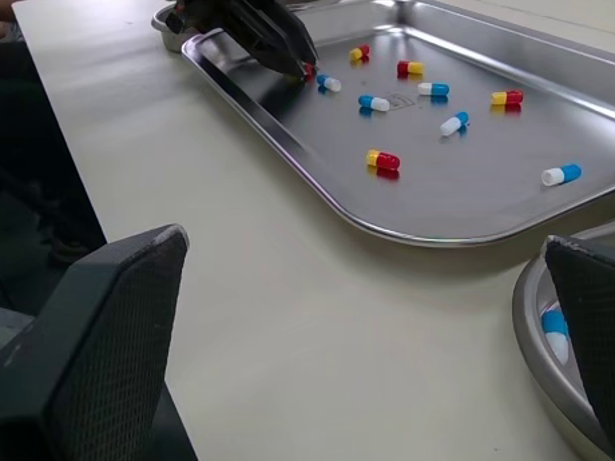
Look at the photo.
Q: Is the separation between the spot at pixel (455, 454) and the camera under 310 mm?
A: yes
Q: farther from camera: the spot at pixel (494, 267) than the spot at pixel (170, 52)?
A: no
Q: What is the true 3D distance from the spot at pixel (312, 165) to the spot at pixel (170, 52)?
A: The spot at pixel (312, 165) and the spot at pixel (170, 52) sit about 275 mm from each other.
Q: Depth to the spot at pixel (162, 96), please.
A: The distance between the lens and the spot at pixel (162, 96) is 365 mm.
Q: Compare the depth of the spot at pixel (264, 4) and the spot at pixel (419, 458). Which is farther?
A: Between the spot at pixel (264, 4) and the spot at pixel (419, 458), the more distant from the lens is the spot at pixel (264, 4).
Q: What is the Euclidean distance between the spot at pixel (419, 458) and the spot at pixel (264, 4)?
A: Taking depth into account, the spot at pixel (419, 458) and the spot at pixel (264, 4) are 312 mm apart.
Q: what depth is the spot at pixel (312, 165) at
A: The distance between the camera and the spot at pixel (312, 165) comes out to 229 mm.
